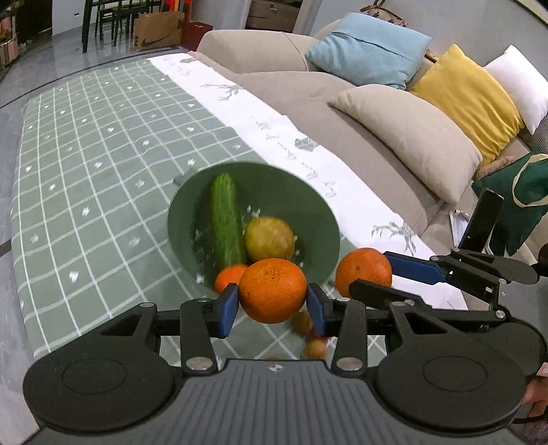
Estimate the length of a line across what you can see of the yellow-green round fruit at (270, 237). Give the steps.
True size ≈ 5.8 cm
Edges: (245, 240), (293, 236)
Size in pixels = √((293 − 245)² + (240 − 236)²) = 48 px
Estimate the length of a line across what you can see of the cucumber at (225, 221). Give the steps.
True size ≈ 3.5 cm
Edges: (211, 223), (241, 219)
Size in pixels = √((241 − 211)² + (223 − 219)²) = 30 px
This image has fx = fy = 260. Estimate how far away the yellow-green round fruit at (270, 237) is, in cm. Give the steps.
Depth = focal length × true size / size in pixels = 260 × 5.8 / 48 = 31.4 cm
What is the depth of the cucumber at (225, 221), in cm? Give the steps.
Depth = focal length × true size / size in pixels = 260 × 3.5 / 30 = 30.3 cm
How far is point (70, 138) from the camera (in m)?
0.380
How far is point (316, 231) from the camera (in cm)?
33.0
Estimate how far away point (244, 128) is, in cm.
51.2
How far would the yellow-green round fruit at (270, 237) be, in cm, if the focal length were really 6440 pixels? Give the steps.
Depth = focal length × true size / size in pixels = 6440 × 5.8 / 48 = 778.2 cm
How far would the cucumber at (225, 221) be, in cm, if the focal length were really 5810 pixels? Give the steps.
Depth = focal length × true size / size in pixels = 5810 × 3.5 / 30 = 677.8 cm
